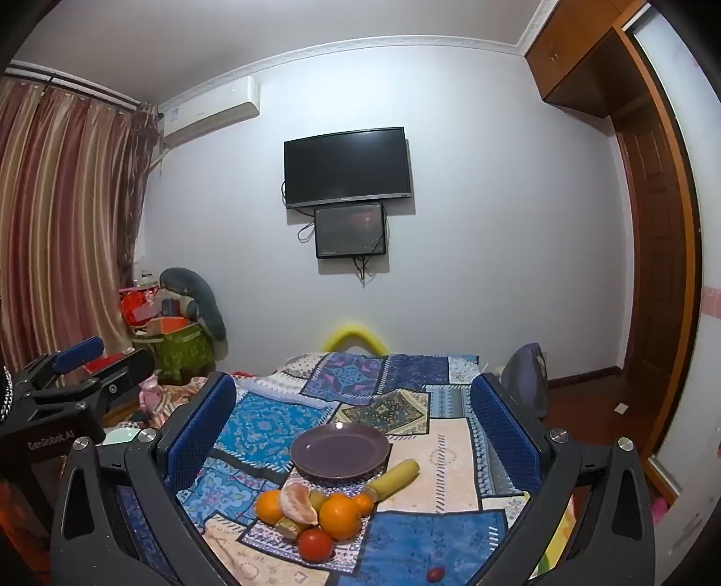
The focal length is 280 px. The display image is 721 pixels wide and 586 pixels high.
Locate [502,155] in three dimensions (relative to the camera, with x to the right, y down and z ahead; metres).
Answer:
(0.901, -0.859, 1.337)

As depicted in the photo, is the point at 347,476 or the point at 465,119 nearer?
the point at 347,476

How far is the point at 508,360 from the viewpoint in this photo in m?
1.497

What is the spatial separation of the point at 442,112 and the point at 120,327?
2.427 metres

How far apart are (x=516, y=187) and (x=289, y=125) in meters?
1.447

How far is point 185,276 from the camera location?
1.590 m

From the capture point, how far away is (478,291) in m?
1.489

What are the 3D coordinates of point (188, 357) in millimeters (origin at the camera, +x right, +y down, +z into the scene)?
(-1019, 367, 1487)

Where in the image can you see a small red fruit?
(435, 574)

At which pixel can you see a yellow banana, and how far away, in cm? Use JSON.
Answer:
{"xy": [399, 475], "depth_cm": 39.2}

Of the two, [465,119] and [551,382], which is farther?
[551,382]

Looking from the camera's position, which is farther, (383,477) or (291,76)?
(291,76)

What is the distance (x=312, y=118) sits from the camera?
1.471m

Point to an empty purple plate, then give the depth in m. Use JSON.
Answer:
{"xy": [340, 451], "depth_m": 0.492}

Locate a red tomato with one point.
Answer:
(315, 545)

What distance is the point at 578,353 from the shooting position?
1.436 m

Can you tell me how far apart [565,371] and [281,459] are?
1916mm

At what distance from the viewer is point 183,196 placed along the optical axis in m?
1.676

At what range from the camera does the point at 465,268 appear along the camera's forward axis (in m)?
1.483

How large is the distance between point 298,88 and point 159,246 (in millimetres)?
1537

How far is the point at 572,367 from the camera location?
145.9cm
